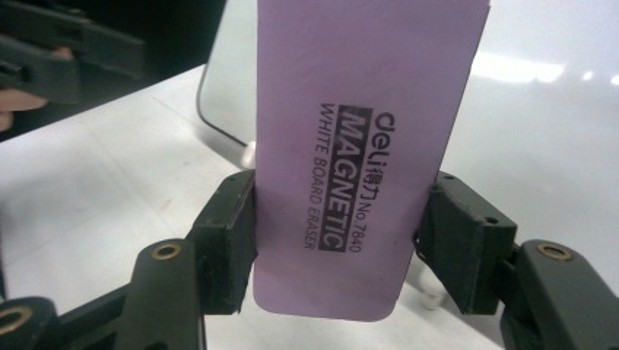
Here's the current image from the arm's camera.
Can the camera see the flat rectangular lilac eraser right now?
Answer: yep
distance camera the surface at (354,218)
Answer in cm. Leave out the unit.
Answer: 9.1
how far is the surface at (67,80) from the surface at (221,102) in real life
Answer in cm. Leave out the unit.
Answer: 15.6
